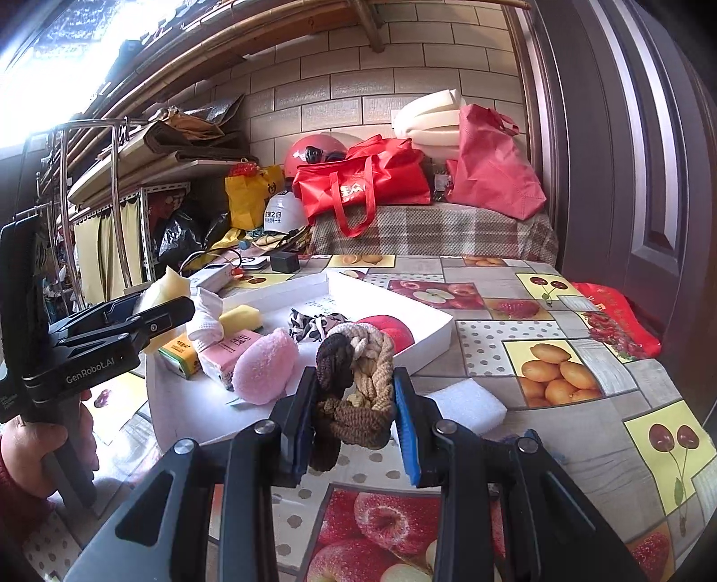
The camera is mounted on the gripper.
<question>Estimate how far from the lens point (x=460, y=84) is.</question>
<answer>78.8 centimetres</answer>
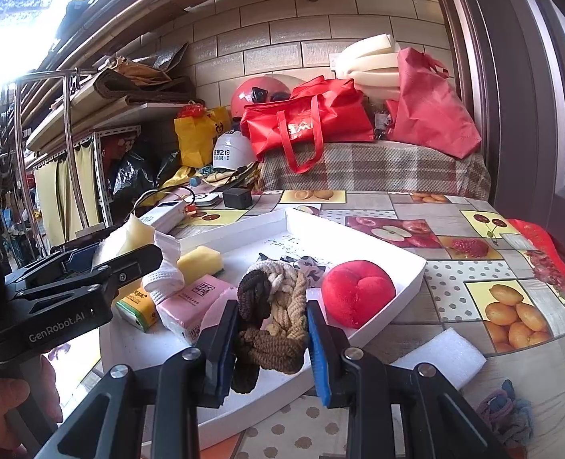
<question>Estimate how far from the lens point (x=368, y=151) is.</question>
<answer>66.7 centimetres</answer>
